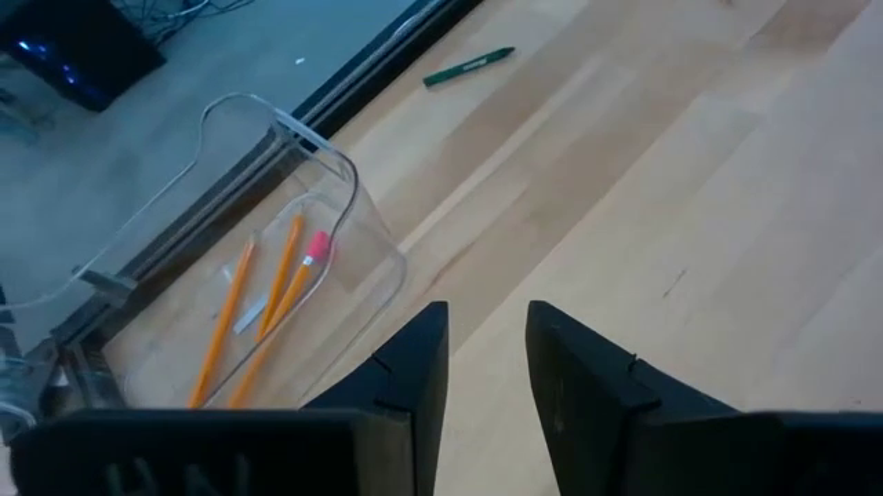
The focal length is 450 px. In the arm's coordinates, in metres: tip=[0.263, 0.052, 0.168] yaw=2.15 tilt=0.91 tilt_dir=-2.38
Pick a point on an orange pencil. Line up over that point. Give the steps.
Orange pencil: pixel (318, 250)
Going straight down, the gripper lands at: (533, 440)
Gap right in the image ≈ -0.161 m
Gap up in the image ≈ 0.152 m
Image right, in the arm's axes = (cos(yaw), sin(yaw)) = (cos(2.15), sin(2.15)) = (-0.547, 0.837)
Image up, in the arm's axes = (-sin(yaw), cos(yaw)) = (-0.837, -0.547)
Move = gap right * image right + gap up * image up = -0.161 * (-0.547, 0.837) + 0.152 * (-0.837, -0.547) = (-0.039, -0.218) m
New position = tip + move = (0.263, 0.052) + (-0.039, -0.218) = (0.224, -0.166) m
Length of the move = sqrt((-0.039)^2 + (-0.218)^2) = 0.221 m
Lined up already (within 0.02 m)? 0.221 >= 0.02, so no
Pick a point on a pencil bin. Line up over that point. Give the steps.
Pencil bin: pixel (253, 135)
Going straight down, the gripper lands at: (533, 440)
Gap right in the image ≈ -0.231 m
Gap up in the image ≈ 0.270 m
Image right, in the arm's axes = (cos(yaw), sin(yaw)) = (cos(2.15), sin(2.15)) = (-0.547, 0.837)
Image up, in the arm's axes = (-sin(yaw), cos(yaw)) = (-0.837, -0.547)
Move = gap right * image right + gap up * image up = -0.231 * (-0.547, 0.837) + 0.270 * (-0.837, -0.547) = (-0.100, -0.341) m
New position = tip + move = (0.263, 0.052) + (-0.100, -0.341) = (0.163, -0.289) m
Length of the move = sqrt((-0.100)^2 + (-0.341)^2) = 0.355 m
Lined up already (within 0.02 m)? 0.355 >= 0.02, so no
